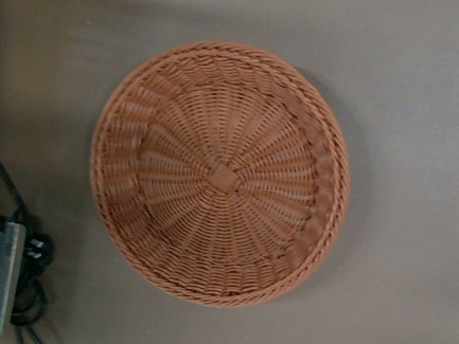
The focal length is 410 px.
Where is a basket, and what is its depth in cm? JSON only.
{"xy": [221, 167], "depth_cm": 48.4}
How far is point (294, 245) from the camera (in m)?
0.494
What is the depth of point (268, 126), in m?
0.468
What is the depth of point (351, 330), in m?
0.541
